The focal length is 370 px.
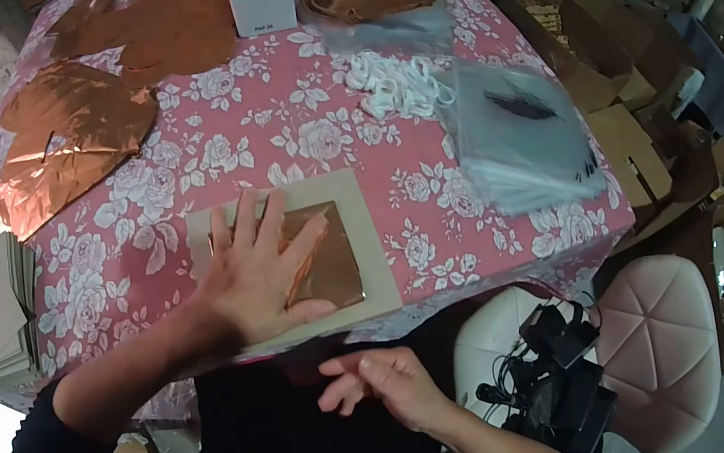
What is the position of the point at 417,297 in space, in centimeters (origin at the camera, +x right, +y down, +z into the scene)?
(5.6, 6.9, 36.0)

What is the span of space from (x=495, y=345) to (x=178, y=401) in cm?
89.8

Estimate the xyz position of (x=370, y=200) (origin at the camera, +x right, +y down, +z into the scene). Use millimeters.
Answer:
(9, -28, 397)

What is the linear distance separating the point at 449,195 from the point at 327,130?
0.524 ft

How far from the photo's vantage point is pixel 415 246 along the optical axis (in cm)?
37.9

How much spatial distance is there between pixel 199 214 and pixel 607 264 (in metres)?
1.387

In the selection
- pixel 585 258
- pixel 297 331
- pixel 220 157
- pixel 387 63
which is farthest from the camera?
pixel 585 258

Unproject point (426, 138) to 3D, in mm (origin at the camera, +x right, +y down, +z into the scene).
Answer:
(80, -107, 437)

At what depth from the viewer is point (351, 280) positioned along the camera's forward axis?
1.165 ft

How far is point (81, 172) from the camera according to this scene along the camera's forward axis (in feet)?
1.228

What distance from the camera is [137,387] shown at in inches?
9.29

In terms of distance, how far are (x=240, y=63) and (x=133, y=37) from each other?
249 mm

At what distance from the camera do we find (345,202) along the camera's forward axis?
39.1 centimetres

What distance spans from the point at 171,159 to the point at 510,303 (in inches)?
25.89

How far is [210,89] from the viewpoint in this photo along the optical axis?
0.443 m

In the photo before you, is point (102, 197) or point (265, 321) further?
point (102, 197)

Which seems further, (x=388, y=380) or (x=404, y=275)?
(x=404, y=275)

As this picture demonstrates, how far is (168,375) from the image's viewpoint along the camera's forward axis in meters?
0.261

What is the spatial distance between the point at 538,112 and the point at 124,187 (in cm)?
56.0

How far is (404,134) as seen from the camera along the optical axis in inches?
17.14

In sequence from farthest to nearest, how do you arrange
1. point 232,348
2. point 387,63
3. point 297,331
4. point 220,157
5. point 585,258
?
point 585,258
point 387,63
point 220,157
point 297,331
point 232,348

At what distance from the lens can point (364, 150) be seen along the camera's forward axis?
422 millimetres

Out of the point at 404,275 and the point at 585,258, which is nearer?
the point at 404,275
